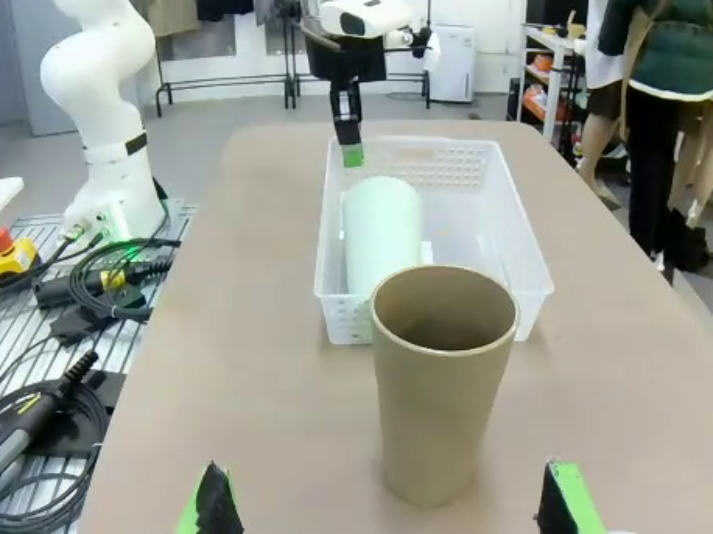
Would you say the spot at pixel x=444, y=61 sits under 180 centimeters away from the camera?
no
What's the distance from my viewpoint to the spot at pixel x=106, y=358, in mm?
725 millimeters
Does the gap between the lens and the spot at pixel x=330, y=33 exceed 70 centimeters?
no
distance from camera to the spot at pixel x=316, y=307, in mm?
579 millimeters
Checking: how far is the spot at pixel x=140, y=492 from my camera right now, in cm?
38.5 centimeters
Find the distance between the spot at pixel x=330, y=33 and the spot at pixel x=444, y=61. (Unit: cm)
361.1 centimeters
